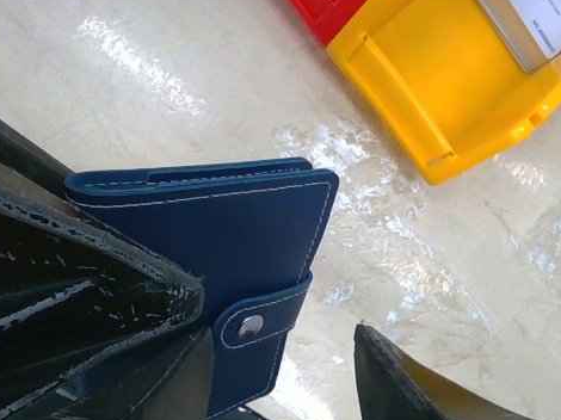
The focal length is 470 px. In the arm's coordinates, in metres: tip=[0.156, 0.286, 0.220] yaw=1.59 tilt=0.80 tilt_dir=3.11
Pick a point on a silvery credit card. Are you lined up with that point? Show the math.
Silvery credit card: at (558, 13)
Where the gripper would land, going straight down: (279, 328)
Error right in the picture: about 0.191 m
Error up in the picture: about 0.182 m
Picture right, in the arm's axes = (cos(yaw), sin(yaw)) = (cos(1.59), sin(1.59)) = (-0.019, 1.000)
Picture up, in the arm's axes = (-sin(yaw), cos(yaw)) = (-1.000, -0.019)
Move = error right * picture right + error up * picture up = 0.191 * (-0.019, 1.000) + 0.182 * (-1.000, -0.019) = (-0.186, 0.188) m
New position = tip + move = (0.156, 0.286) + (-0.186, 0.188) = (-0.030, 0.474) m
Length of the move = sqrt((-0.186)^2 + 0.188^2) = 0.264 m
Lined up (within 0.02 m)? 0.264 >= 0.02, so no
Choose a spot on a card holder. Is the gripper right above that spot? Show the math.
Card holder: at (242, 226)
Where the gripper would land, going straight down: (279, 328)
Error right in the picture: about -0.011 m
Error up in the picture: about 0.034 m
Picture right, in the arm's axes = (cos(yaw), sin(yaw)) = (cos(1.59), sin(1.59)) = (-0.019, 1.000)
Picture up, in the arm's axes = (-sin(yaw), cos(yaw)) = (-1.000, -0.019)
Move = error right * picture right + error up * picture up = -0.011 * (-0.019, 1.000) + 0.034 * (-1.000, -0.019) = (-0.034, -0.012) m
New position = tip + move = (0.156, 0.286) + (-0.034, -0.012) = (0.122, 0.274) m
Length of the move = sqrt((-0.034)^2 + (-0.012)^2) = 0.036 m
Lined up (within 0.02 m)? 0.036 >= 0.02, so no
